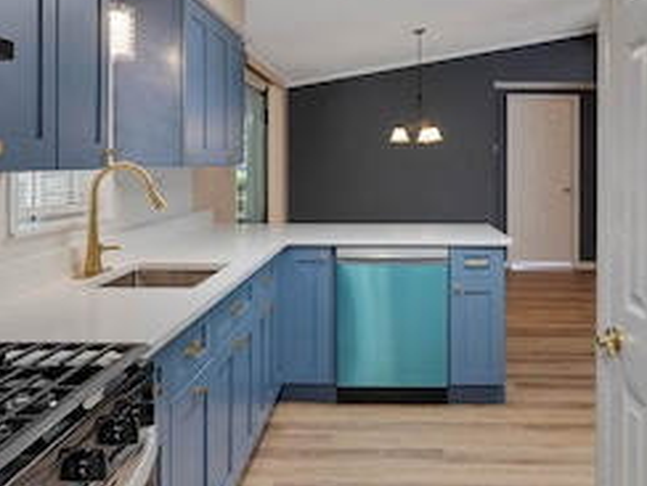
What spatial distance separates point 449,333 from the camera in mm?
4668

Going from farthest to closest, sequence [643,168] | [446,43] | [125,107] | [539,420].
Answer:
[446,43] → [539,420] → [125,107] → [643,168]

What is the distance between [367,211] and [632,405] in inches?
316

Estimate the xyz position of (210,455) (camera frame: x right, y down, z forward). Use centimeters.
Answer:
(-35, 67, 284)

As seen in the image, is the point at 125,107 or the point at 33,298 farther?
the point at 125,107

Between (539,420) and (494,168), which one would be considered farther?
(494,168)

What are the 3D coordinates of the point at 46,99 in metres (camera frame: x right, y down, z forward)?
(-0.71, -0.38, 2.22)

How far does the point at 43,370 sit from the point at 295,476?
2.06m

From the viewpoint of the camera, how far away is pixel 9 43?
1721 millimetres

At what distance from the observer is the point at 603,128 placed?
206cm

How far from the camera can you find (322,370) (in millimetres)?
4722

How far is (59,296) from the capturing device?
9.11 ft

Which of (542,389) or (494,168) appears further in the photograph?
(494,168)

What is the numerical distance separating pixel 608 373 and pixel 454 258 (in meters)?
2.55

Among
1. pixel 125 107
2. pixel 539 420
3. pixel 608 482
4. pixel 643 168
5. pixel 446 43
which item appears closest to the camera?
pixel 643 168

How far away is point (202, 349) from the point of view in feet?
8.90

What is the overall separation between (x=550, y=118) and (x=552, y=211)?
3.64ft

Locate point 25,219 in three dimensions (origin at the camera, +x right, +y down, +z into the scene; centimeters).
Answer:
(-97, -9, 285)

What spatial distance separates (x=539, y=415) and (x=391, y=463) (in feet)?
3.46

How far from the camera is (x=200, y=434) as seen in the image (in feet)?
8.79

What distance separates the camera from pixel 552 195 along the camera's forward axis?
9.95 meters

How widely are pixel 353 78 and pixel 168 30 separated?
6245mm

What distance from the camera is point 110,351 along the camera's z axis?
6.39 ft
